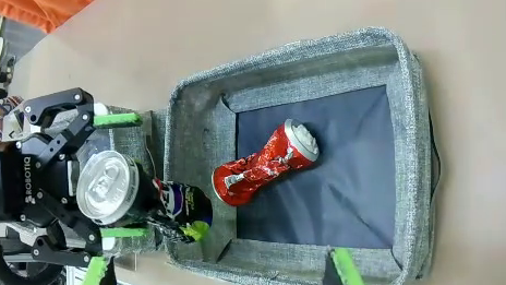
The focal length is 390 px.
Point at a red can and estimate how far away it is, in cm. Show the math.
Position in the image: (262, 166)
Endpoints: (219, 197), (311, 134)
Size in pixels = √((311 − 219)² + (197 − 134)²) = 112 px
Physical size ≈ 12.7 cm
Depth = focal length × physical size / size in pixels = 390 × 12.7 / 112 = 44.2 cm
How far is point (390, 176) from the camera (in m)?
0.352
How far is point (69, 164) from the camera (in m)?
0.318
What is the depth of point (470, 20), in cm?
31.1
